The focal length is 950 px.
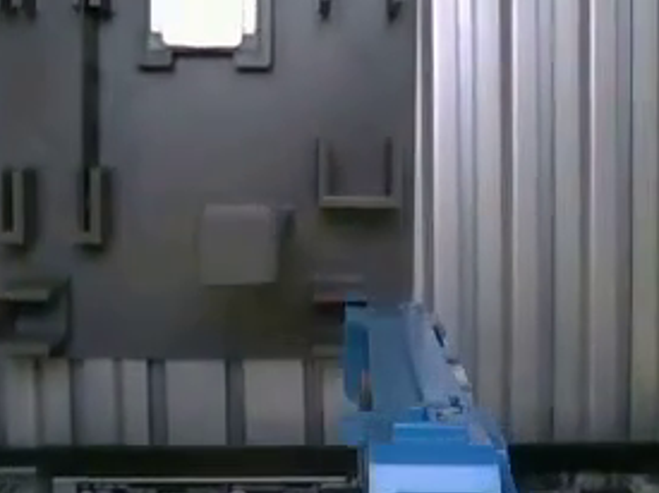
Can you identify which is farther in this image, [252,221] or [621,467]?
[621,467]

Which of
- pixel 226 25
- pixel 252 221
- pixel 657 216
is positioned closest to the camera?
pixel 252 221

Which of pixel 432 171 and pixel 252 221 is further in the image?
pixel 432 171

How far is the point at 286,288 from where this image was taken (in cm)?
47.0

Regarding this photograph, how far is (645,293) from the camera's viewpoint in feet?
1.552

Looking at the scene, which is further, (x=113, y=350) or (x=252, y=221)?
(x=113, y=350)

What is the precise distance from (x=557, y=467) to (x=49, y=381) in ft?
0.833

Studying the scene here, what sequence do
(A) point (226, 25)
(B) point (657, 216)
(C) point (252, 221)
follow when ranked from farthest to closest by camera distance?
(B) point (657, 216) → (A) point (226, 25) → (C) point (252, 221)

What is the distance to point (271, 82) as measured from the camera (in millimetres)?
457

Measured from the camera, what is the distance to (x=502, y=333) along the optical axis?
0.475 meters

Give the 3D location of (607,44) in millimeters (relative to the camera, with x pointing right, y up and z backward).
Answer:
(139, 101, -464)

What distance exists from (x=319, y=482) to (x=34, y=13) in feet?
0.864

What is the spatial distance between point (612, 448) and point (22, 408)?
293 mm

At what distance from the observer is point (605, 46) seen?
46.4 cm

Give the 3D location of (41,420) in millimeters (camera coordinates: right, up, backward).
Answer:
(-143, -86, -474)

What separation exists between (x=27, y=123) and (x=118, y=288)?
9.1 cm

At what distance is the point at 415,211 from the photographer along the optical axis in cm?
47.0

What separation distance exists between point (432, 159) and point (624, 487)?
0.182m

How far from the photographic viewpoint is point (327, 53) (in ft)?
1.498

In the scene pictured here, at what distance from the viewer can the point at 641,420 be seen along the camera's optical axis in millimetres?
479

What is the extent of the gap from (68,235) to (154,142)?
2.42 inches

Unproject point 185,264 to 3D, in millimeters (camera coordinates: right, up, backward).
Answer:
(-70, -9, -466)

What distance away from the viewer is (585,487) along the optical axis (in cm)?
44.3
